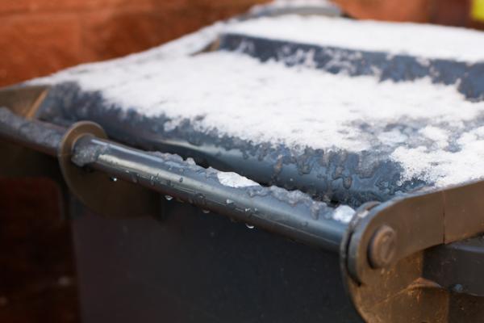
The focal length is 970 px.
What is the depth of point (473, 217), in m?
0.606
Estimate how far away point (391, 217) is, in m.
0.553
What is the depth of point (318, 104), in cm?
77.6
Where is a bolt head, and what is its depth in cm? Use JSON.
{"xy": [382, 247], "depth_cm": 54.9}
